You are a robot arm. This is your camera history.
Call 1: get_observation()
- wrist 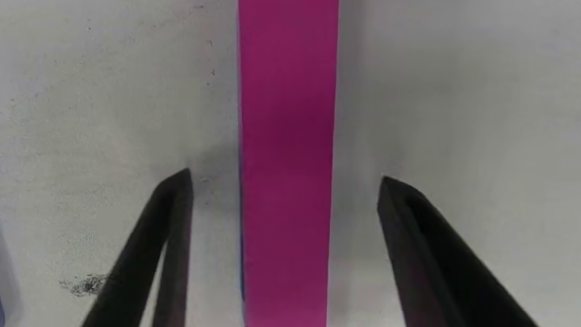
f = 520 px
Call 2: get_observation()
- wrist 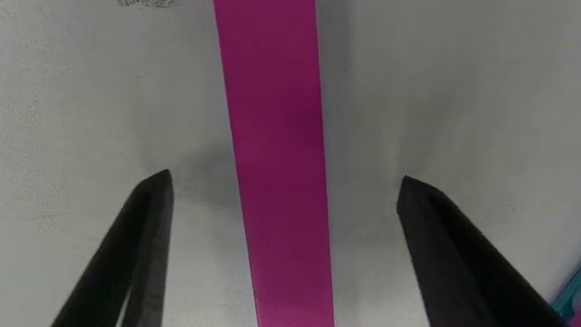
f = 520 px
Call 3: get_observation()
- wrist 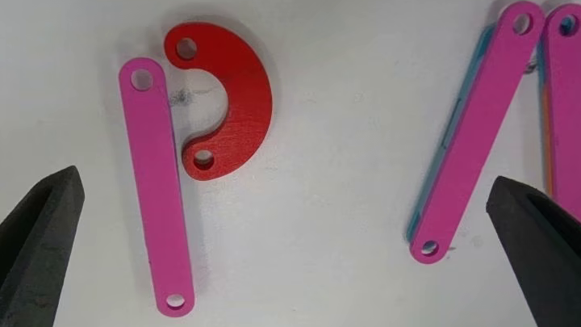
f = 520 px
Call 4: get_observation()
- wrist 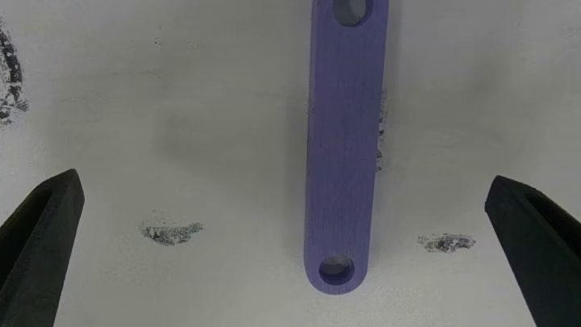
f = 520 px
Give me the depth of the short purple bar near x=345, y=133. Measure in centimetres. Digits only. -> 14.2
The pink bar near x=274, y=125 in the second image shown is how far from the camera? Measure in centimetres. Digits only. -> 11.3
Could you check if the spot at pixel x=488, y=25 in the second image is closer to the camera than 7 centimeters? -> no
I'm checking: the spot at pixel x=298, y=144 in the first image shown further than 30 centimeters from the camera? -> no
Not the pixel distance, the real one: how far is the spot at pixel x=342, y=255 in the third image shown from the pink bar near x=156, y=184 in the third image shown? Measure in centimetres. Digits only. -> 10.6
